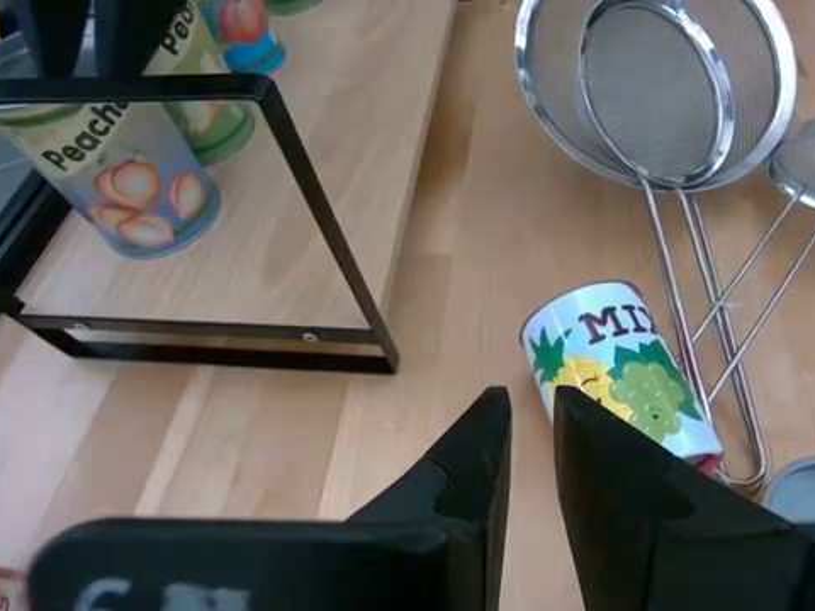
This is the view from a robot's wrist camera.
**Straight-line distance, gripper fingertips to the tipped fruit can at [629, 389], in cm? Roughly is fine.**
around 12 cm

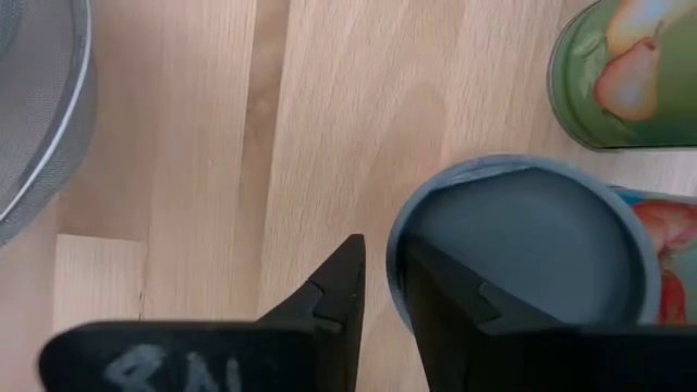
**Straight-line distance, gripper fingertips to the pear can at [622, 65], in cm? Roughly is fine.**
around 10 cm

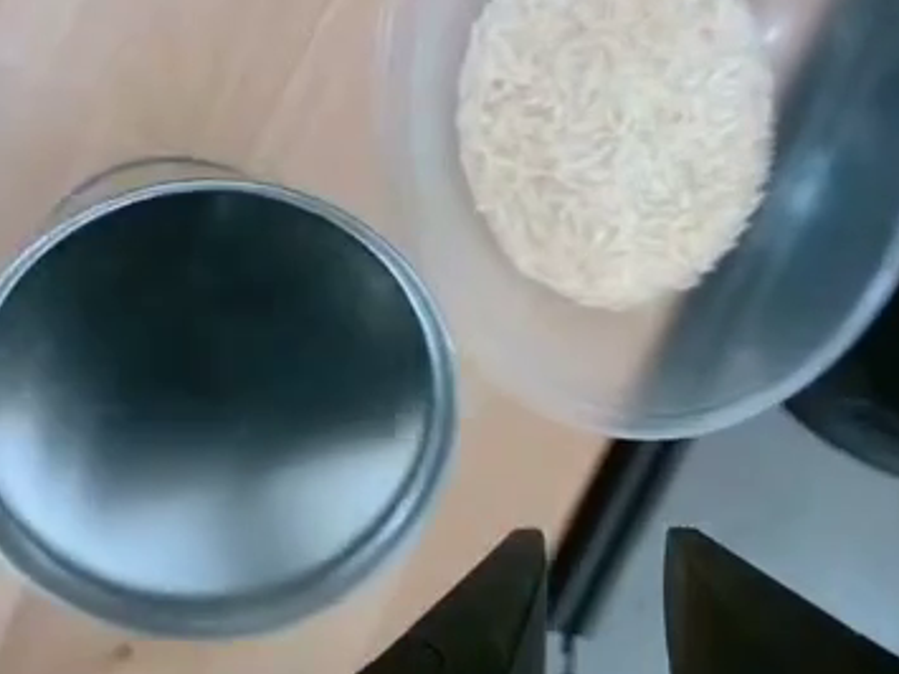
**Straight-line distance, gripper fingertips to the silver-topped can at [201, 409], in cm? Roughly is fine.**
around 6 cm

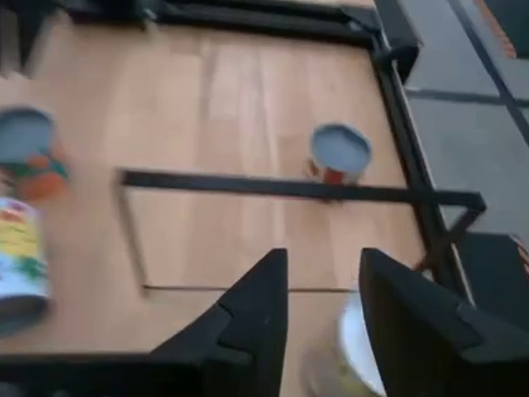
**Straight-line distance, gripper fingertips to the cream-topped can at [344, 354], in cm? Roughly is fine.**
around 12 cm

